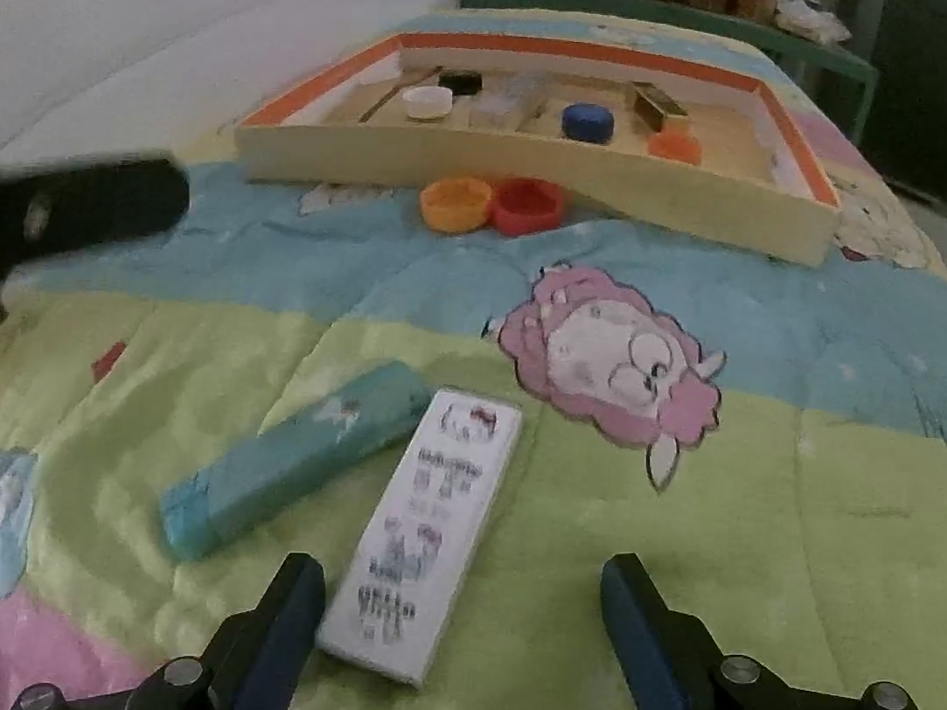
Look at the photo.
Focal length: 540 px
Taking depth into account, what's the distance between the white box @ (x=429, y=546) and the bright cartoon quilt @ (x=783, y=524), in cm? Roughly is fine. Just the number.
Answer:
10
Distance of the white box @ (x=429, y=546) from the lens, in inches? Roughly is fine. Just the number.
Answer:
5
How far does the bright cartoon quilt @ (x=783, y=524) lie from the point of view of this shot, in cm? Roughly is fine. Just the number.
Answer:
13
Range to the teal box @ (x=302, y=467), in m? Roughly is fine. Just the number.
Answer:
0.13
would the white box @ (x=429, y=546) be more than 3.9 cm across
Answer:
No.
